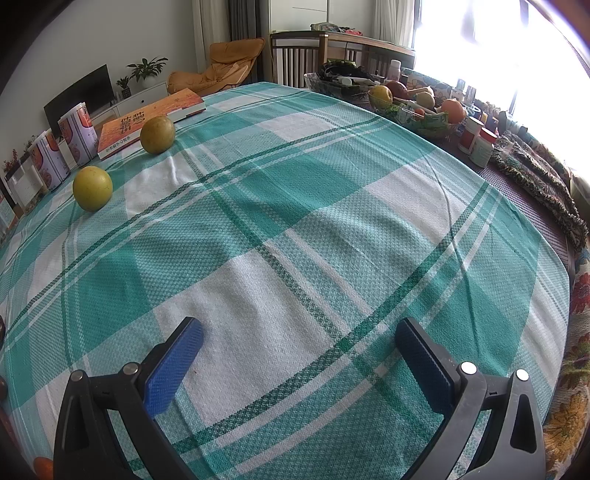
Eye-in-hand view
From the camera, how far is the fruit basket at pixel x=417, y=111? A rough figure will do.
0.37 m
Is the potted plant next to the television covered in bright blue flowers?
No, it just has green leaves.
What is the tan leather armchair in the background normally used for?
It is used for sitting and relaxing.
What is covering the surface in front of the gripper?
A green and white checked cloth
